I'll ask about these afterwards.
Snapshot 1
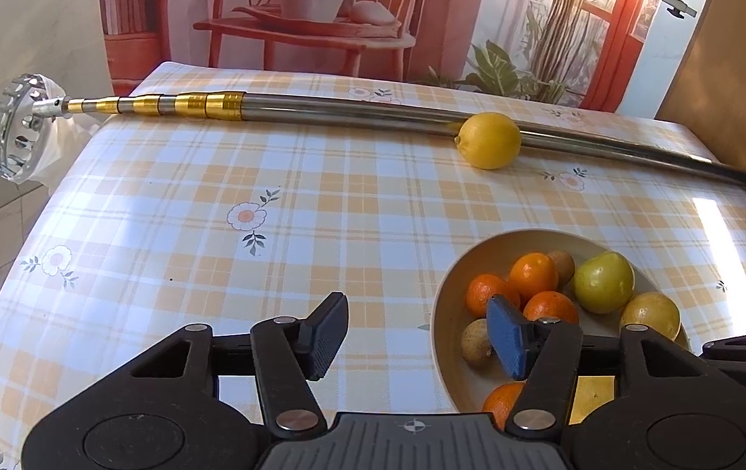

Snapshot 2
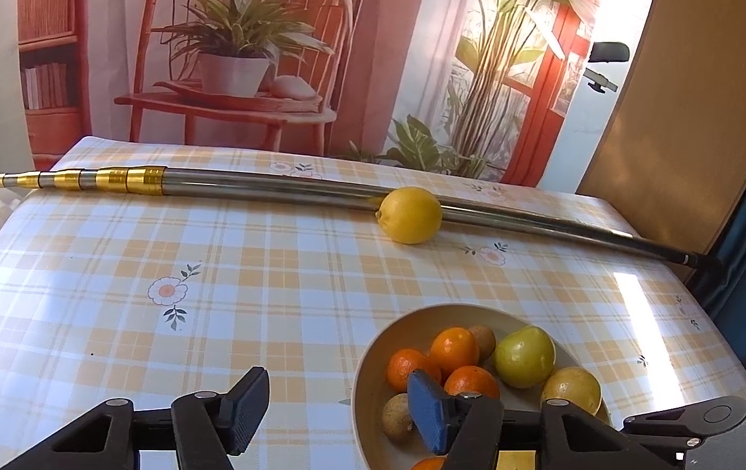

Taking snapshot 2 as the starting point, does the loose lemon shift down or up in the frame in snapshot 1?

up

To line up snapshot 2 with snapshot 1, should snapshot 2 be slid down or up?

up

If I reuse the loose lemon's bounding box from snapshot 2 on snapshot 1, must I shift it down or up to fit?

up

